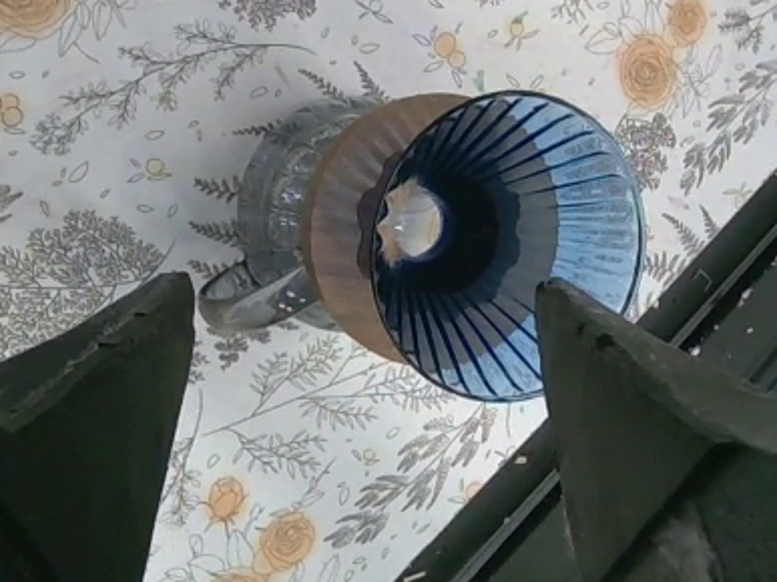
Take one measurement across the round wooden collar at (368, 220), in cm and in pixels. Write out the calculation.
Actual size: about 8.0 cm
Edge pixels: (342, 327), (398, 101)
Size in pixels = sqrt((398 - 342)^2 + (327 - 101)^2) = 233 px
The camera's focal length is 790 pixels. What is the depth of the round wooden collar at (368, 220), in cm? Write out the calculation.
Distance from the camera = focal length * actual size / size in pixels = 790 * 8.0 / 233 = 27.1 cm
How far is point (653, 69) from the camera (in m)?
0.446
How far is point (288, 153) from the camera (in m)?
0.348
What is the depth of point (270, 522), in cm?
38.0
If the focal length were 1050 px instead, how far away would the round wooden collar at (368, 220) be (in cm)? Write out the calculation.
Distance from the camera = focal length * actual size / size in pixels = 1050 * 8.0 / 233 = 36.1 cm
